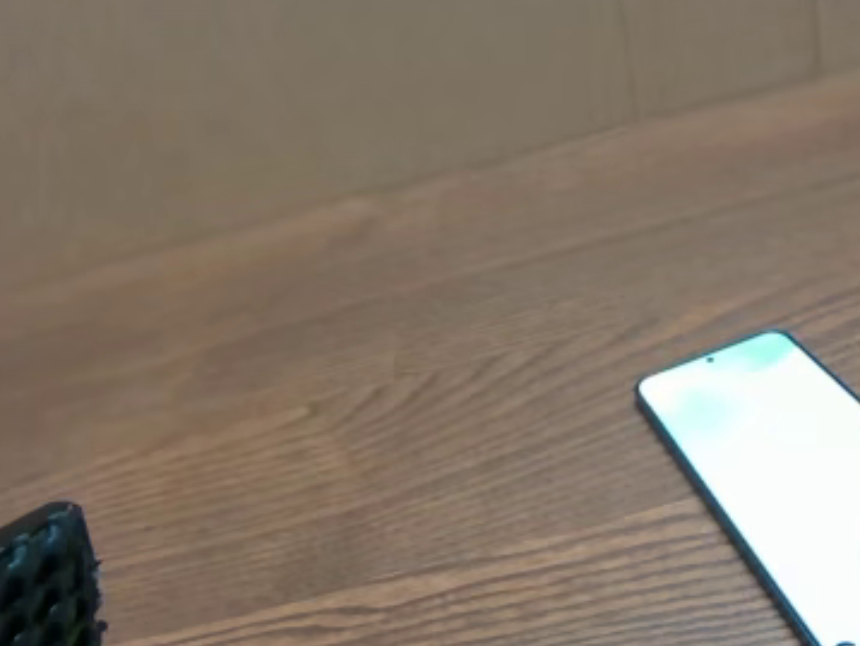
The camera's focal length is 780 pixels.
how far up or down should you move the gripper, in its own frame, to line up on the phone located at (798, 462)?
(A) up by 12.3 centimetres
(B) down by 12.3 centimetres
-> B
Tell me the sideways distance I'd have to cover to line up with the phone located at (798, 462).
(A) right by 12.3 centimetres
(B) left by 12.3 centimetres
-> A
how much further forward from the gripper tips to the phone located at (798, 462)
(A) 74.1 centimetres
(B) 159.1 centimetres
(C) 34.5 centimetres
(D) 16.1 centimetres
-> D
